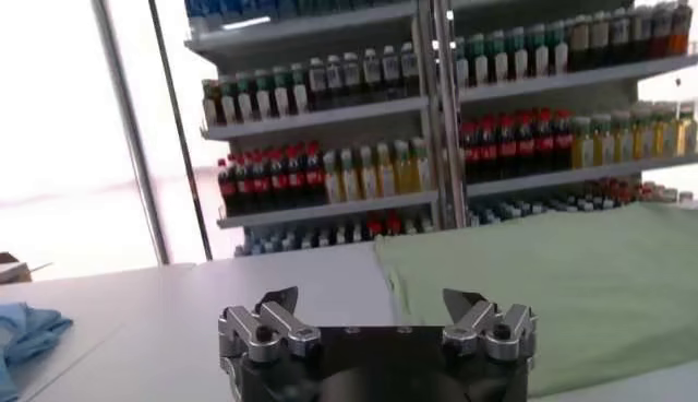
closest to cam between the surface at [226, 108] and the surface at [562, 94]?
surface at [226, 108]
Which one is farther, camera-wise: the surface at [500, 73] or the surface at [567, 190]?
surface at [567, 190]
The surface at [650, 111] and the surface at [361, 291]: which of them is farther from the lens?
surface at [650, 111]
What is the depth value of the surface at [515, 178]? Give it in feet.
4.5
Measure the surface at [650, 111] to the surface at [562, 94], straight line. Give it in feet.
1.2
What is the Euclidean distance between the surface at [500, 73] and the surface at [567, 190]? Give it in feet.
2.1
